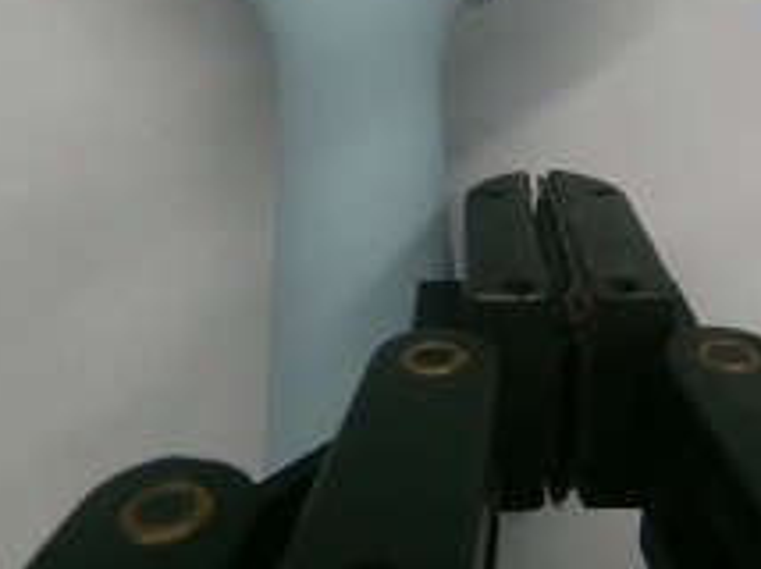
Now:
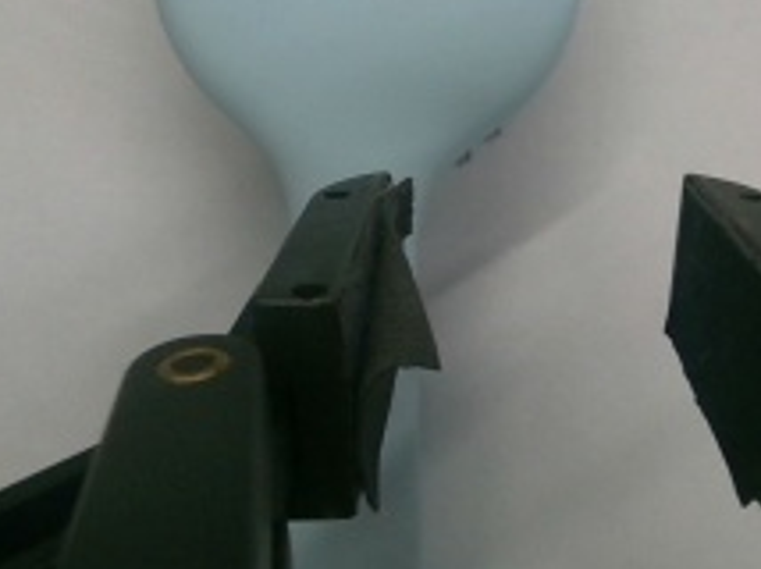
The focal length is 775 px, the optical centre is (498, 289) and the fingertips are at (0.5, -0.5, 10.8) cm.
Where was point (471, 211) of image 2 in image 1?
[486, 63]
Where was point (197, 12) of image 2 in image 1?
out of view
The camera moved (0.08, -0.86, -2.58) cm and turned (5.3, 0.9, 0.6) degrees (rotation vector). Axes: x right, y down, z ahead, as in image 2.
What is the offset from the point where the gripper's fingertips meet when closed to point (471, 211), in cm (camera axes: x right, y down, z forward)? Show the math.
Same point in image 1: (486, 63)
Lens distortion: small
Without the rotation = (486, 63) rotated by (-5.3, -0.9, -0.6) degrees = (472, 139)
Shift in y = 139 - 211 = -72 px
Pixels from centre = 139 - 289 = -150 px
Depth = (focal length * move down - pixels from centre * move ahead) / shift = (775 * (-0.86) - (-150) * (-2.58)) / (-72) = (-666.5 - 387) / (-72) = -1053.5 / (-72) = 14.6 cm
Right of the camera = (x - centre x) * depth / focal length = (471 - 498) * 14.6 / 775 = -0.5 cm
Down from the camera = (y - centre y) * depth / focal length = (211 - 289) * 14.6 / 775 = -1.5 cm
From the fingertips = (right, down, depth) - fingertips = (-0.5, -1.5, 14.6) - (0.5, -0.5, 10.8) = (-1.0, -1.0, 3.8) cm
Between the fingers? no
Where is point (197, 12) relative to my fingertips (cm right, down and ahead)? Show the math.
Same point in image 1: out of view, so can't triangulate
Depth by eye ~ 11.1 cm
Right of the camera = (x - centre x) * depth / focal length = (197 - 498) * 11.1 / 775 = -4.3 cm
Down from the camera = (y - centre y) * depth / focal length = (12 - 289) * 11.1 / 775 = -4.0 cm
From the fingertips = (right, down, depth) - fingertips = (-4.3, -4.0, 11.1) - (0.5, -0.5, 10.8) = (-4.8, -3.5, 0.3) cm
Between the fingers? no
